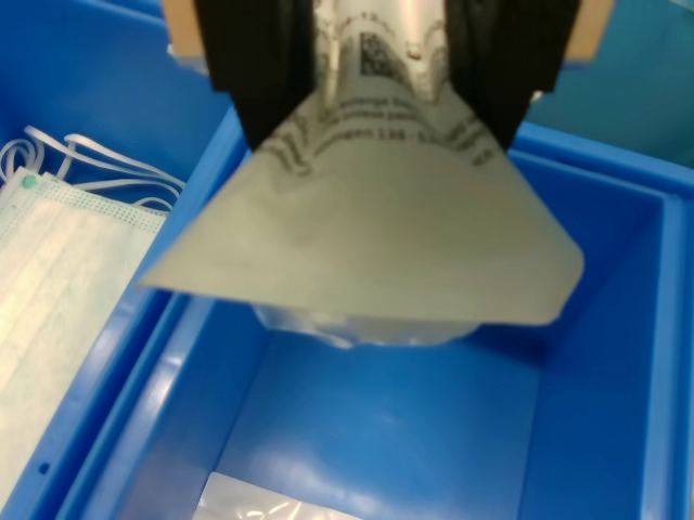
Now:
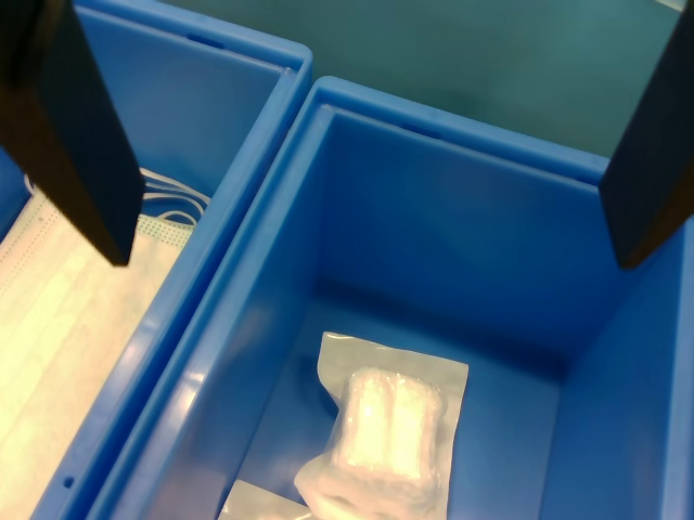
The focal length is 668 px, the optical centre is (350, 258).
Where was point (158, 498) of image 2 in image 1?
[136, 483]
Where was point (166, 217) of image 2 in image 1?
[142, 203]
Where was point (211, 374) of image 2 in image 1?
[189, 359]
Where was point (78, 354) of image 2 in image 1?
[54, 342]
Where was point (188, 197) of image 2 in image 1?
[164, 183]
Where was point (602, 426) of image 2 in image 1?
[578, 408]
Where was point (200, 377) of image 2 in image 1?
[177, 361]
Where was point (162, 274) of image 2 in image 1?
[139, 261]
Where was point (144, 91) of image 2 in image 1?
[119, 75]
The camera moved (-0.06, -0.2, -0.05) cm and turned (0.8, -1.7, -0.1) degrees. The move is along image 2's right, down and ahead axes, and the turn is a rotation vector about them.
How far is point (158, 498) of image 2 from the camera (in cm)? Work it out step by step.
In image 1: (136, 483)
Lens distortion: small
Without the rotation = (136, 483) rotated by (-0.8, 1.7, 0.1) degrees = (156, 491)
Shift in y = 491 − 498 = -7 px, too small to triangulate
Depth by eye ≈ 18.2 cm
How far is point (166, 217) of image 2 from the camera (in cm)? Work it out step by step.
In image 1: (142, 203)
Lens distortion: small
Without the rotation = (142, 203) rotated by (-0.8, 1.7, 0.1) degrees = (164, 212)
Shift in y = 212 − 217 = -5 px, too small to triangulate
Depth by eye ≈ 34.8 cm
